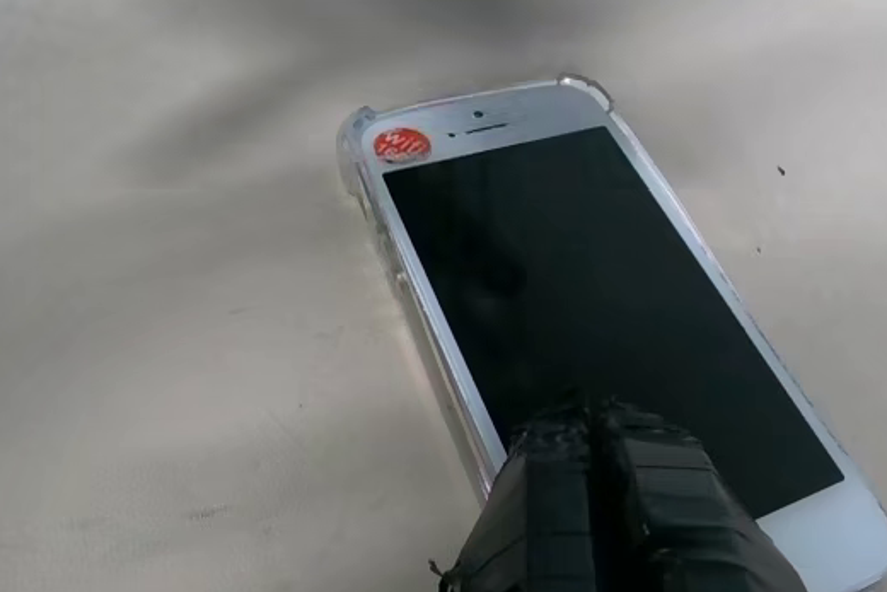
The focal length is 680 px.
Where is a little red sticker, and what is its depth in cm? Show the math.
Location: (400, 145)
Edge pixels: (374, 145), (430, 145)
Size in pixels = 430 - 374 = 56 px
Actual size ≈ 1.1 cm
Distance = focal length * actual size / size in pixels = 680 * 1.1 / 56 = 13.4 cm
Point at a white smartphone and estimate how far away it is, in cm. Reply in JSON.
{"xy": [548, 183], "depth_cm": 13.1}
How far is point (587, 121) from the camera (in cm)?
14.0
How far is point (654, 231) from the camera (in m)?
0.127
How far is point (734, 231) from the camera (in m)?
0.137
